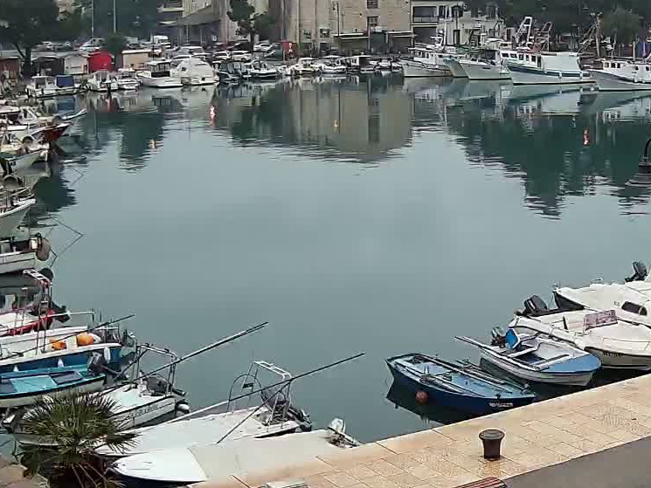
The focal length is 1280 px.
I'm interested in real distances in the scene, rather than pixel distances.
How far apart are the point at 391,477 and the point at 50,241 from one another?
4218cm

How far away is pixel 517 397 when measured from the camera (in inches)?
1179

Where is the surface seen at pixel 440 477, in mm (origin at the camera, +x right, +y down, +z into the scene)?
(1868, 3784, 20479)

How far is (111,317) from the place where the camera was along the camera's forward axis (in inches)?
1765

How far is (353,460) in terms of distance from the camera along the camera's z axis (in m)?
21.4

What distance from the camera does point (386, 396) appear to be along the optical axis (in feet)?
112

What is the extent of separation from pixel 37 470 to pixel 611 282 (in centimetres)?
3279

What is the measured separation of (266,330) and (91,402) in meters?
25.8

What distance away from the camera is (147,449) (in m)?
26.6

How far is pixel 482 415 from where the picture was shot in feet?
96.7

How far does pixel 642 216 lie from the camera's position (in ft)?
208

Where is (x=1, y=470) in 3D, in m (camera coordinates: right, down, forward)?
(-5.44, 3.84, 22.10)

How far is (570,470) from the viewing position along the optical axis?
815 inches

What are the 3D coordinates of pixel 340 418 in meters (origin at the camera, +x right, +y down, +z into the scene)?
(0.39, 4.47, 32.55)

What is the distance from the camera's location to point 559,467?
68.4 ft
